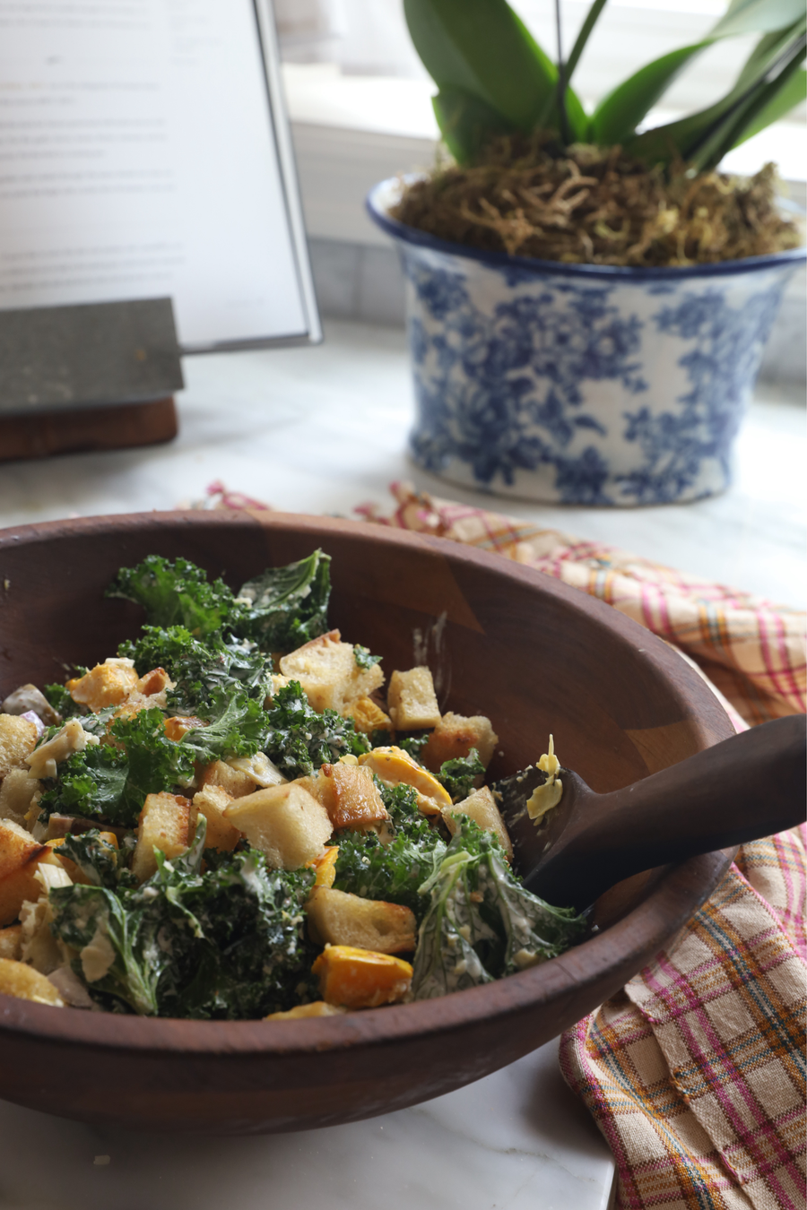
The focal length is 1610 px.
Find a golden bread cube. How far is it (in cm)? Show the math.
Position in the image: (360, 922)
Edges: (307, 910), (415, 936)
Size in pixels = sqrt((415 - 307)^2 + (936 - 910)^2) = 111 px
Actual size ≈ 3.0 cm
Distance = focal length * actual size / size in pixels = 1610 * 3.0 / 111 = 43.5 cm
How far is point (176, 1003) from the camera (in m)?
0.411
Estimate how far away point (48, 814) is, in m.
0.466
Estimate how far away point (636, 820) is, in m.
0.437
